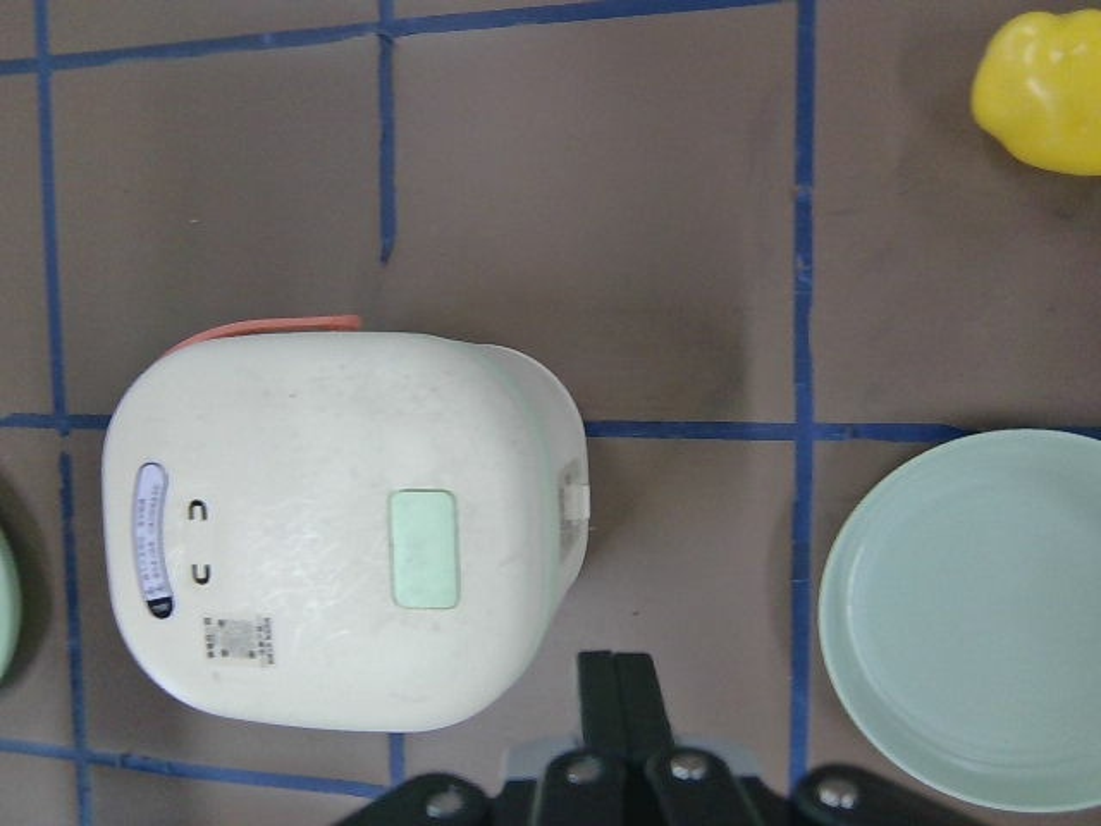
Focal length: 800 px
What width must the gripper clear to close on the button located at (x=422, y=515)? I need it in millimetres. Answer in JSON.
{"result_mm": 25}
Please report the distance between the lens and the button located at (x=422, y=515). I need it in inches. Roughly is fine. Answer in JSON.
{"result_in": 12}
